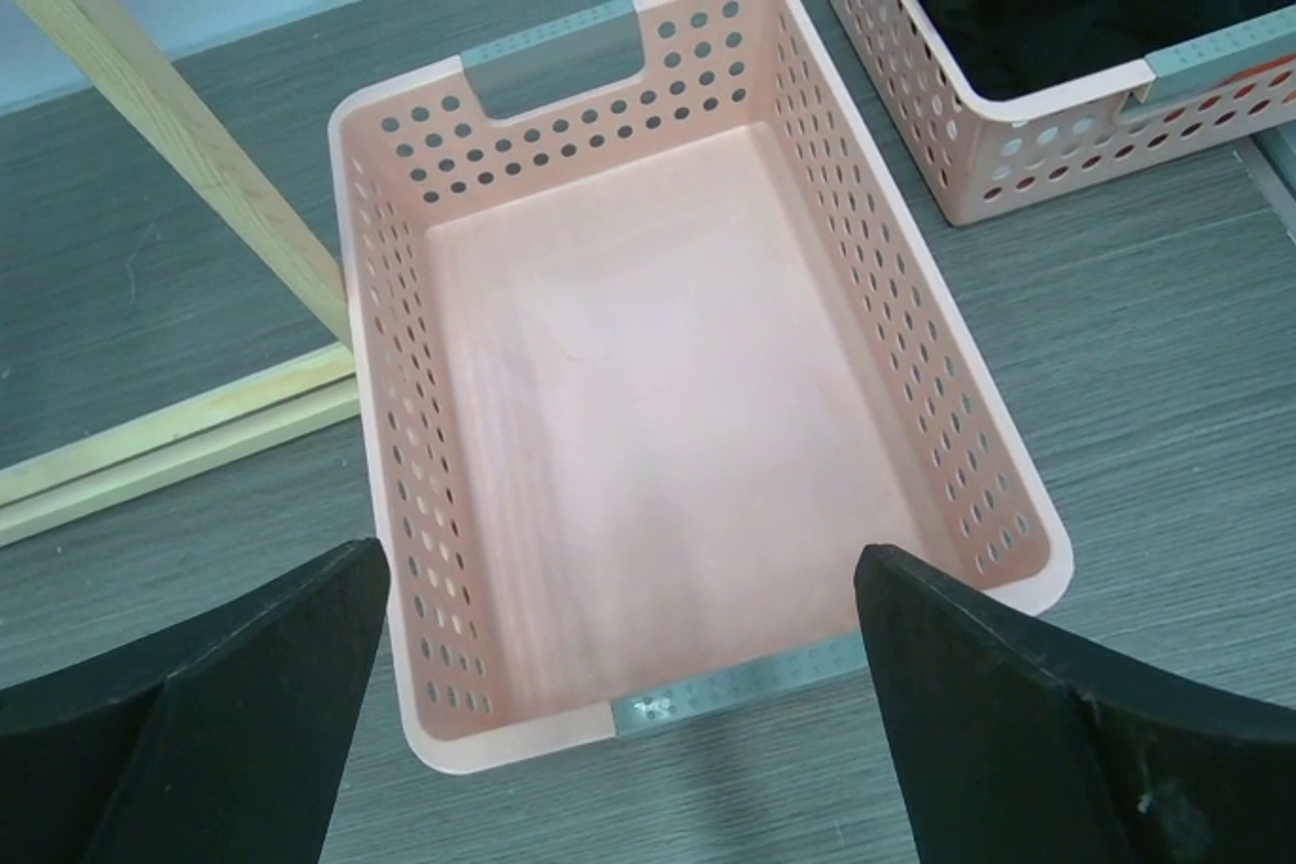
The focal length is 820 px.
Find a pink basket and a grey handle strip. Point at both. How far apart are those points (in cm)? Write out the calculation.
Pink basket: at (683, 405), depth ≈ 37.0 cm
Grey handle strip: at (805, 666), depth ≈ 24.0 cm
Difference across the image ≈ 9.0 cm
Depth difference = 37.0 - 24.0 = 13.0 cm
Distance = √(difference across the image² + depth difference²) = √(9.0² + 13.0²) = 15.8 cm
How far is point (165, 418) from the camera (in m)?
0.366
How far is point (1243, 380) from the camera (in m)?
0.331
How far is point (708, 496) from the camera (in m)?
0.352
